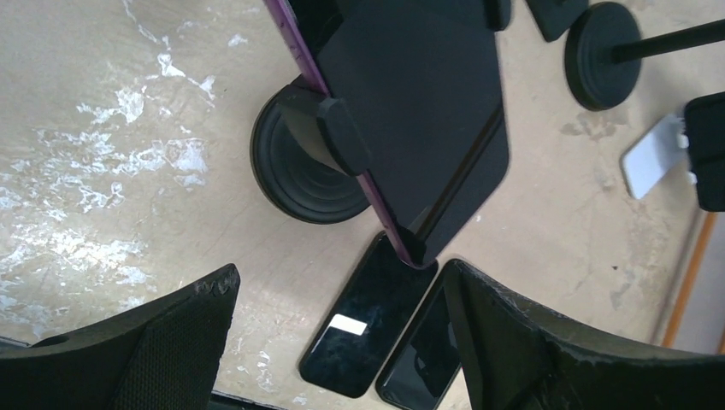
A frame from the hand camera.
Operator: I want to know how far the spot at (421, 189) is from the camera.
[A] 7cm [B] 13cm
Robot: B
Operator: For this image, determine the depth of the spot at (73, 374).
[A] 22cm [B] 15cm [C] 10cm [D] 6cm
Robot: D
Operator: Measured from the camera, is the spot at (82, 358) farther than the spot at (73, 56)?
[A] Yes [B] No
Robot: B
